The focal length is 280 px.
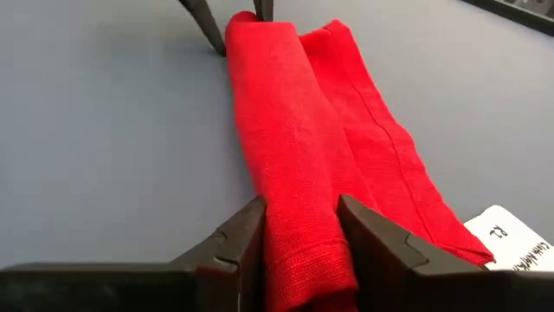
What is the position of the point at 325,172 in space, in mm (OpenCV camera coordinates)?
(19, 6, 112)

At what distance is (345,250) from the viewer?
88mm

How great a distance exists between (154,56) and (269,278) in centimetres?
18.3

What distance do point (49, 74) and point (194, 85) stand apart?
0.09 metres

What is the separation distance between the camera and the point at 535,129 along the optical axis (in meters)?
0.20

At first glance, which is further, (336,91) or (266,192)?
(336,91)

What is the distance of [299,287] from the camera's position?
7.9 cm

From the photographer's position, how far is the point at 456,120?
0.19 m

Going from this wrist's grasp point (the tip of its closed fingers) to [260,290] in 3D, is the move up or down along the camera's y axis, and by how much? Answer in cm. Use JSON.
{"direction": "down", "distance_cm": 2.3}

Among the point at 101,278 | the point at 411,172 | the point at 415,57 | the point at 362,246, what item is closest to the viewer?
the point at 101,278

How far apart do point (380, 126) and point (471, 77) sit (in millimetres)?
135

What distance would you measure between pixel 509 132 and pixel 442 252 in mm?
176

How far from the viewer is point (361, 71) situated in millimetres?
187

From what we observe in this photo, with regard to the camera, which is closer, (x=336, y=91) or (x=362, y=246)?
(x=362, y=246)

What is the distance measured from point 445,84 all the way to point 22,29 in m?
0.32

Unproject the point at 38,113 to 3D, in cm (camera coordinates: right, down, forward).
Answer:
(-13.3, -2.5, 15.7)

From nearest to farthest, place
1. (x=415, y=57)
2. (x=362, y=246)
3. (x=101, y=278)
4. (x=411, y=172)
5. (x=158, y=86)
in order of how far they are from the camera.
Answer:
(x=101, y=278)
(x=362, y=246)
(x=411, y=172)
(x=158, y=86)
(x=415, y=57)

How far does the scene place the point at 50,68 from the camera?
0.591ft

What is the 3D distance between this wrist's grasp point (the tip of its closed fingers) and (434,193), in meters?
0.07

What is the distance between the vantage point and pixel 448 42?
10.52 inches

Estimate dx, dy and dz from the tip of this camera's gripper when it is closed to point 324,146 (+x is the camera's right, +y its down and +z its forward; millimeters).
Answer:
(11, -24, 19)

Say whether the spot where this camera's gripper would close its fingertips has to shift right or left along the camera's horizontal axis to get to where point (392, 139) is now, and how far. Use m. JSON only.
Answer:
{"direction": "right", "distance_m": 0.051}

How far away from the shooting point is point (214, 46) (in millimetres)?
206

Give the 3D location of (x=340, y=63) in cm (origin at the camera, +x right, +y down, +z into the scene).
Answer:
(4.3, -6.4, 19.0)

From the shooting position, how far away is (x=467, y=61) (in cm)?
24.7

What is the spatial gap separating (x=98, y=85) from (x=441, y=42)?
289 mm
